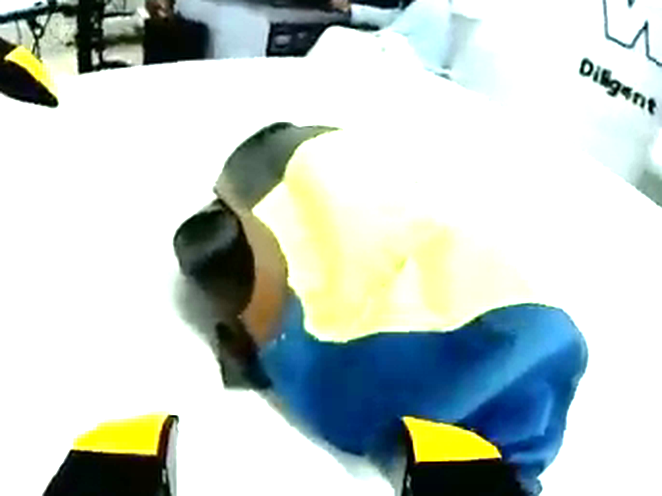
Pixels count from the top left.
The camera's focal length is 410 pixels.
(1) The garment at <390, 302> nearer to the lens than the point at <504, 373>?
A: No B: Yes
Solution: A
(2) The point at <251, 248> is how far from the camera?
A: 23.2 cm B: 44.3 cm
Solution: A
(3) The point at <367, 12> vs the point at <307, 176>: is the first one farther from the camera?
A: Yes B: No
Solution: A
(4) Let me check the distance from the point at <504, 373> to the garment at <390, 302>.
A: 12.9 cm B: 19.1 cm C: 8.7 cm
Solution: C
